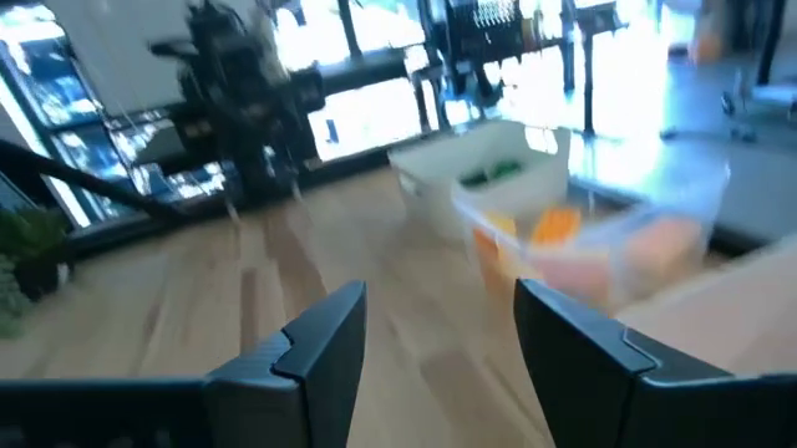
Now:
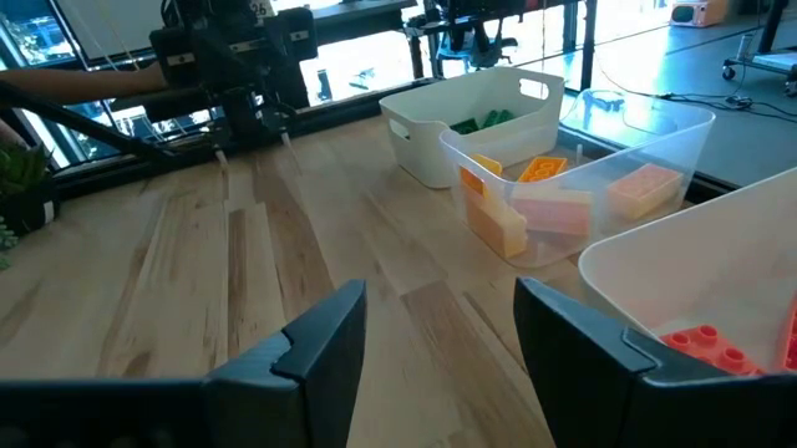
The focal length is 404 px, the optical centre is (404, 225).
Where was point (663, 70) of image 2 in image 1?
[664, 108]
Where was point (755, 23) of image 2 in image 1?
[749, 57]
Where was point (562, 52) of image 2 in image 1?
[563, 94]
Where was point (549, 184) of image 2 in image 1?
[567, 245]
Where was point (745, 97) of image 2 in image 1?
[749, 131]
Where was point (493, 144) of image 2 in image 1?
[505, 198]
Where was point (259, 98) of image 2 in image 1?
[269, 151]
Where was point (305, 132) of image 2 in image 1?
[316, 184]
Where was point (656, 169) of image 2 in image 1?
[674, 222]
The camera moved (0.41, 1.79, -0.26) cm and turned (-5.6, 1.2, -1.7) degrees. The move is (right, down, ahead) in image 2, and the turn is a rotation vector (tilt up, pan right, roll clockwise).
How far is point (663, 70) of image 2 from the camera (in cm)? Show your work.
Same point in image 1: (664, 108)
Lens distortion: small
With the camera's turn undone = (664, 108) rotated by (5.6, -1.2, 1.7) degrees = (664, 74)
Shift in y = 74 - 70 = 4 px, too small to triangulate
Estimated depth ≈ 343.3 cm
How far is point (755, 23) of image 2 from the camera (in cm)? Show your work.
Same point in image 1: (749, 57)
Lens distortion: small
With the camera's turn undone = (749, 57) rotated by (5.6, -1.2, 1.7) degrees = (755, 23)
Shift in x = 755 - 755 = 0 px, too small to triangulate
Estimated depth ≈ 396.7 cm
